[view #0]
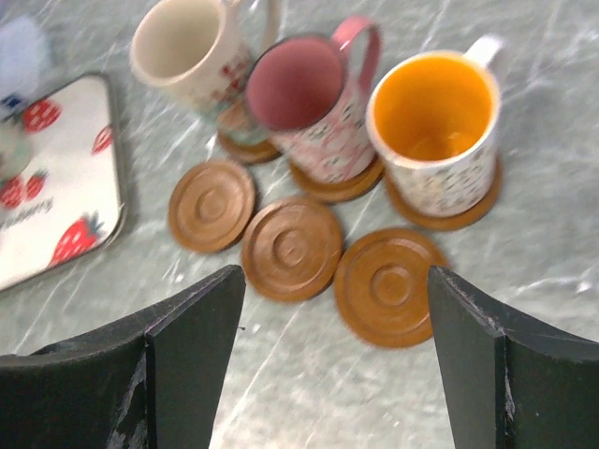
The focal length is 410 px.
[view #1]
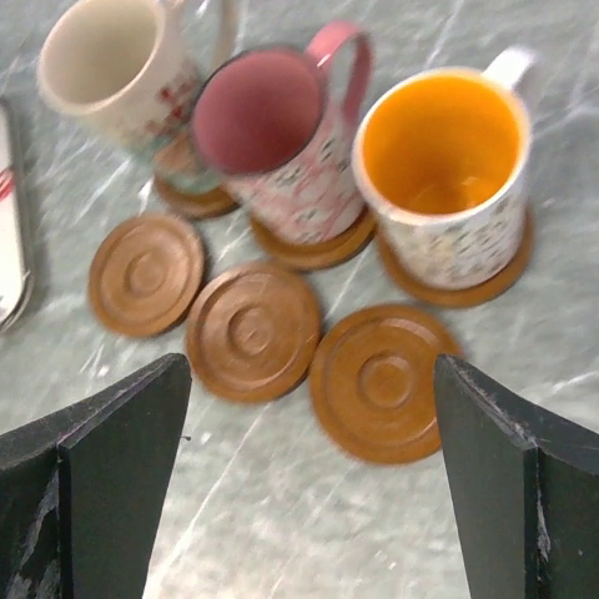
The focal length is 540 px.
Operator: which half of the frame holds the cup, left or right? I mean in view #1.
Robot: right
